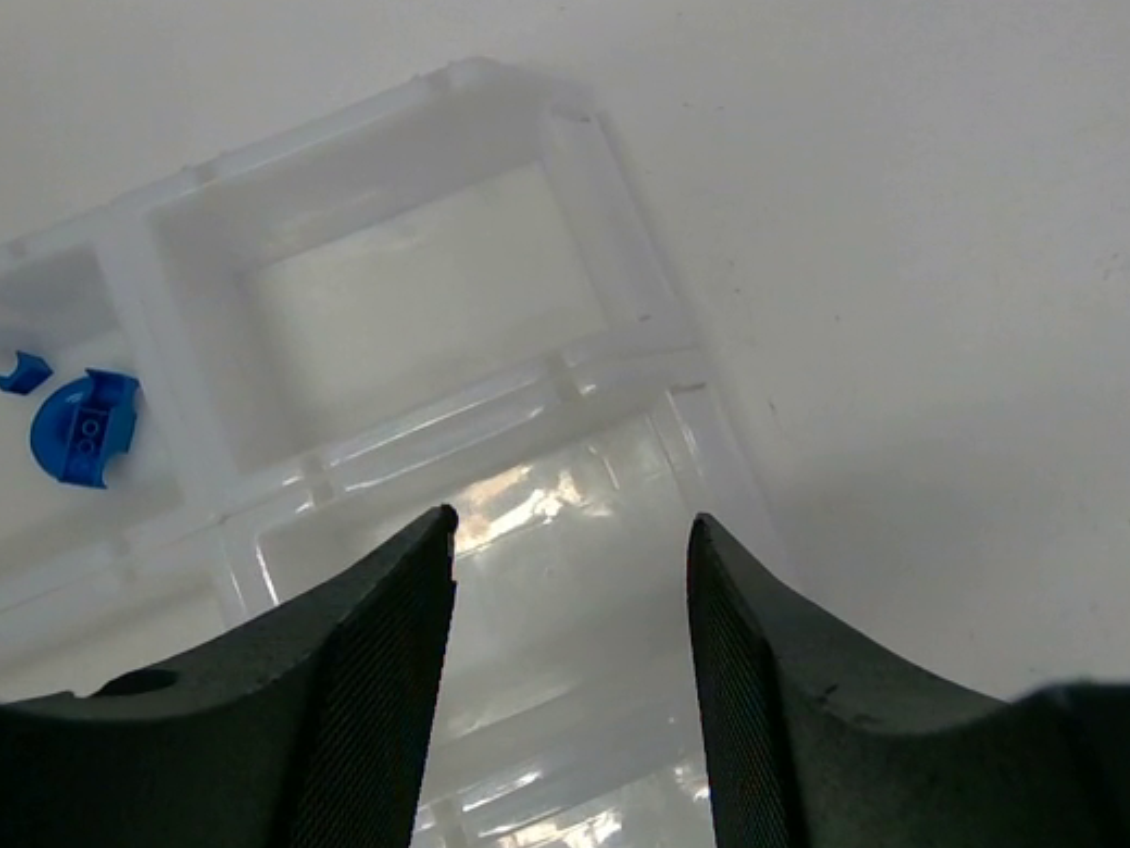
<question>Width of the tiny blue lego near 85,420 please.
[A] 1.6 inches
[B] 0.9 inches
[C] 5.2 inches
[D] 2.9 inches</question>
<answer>A</answer>
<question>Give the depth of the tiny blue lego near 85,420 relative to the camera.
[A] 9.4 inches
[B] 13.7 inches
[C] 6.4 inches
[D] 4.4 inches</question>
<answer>B</answer>
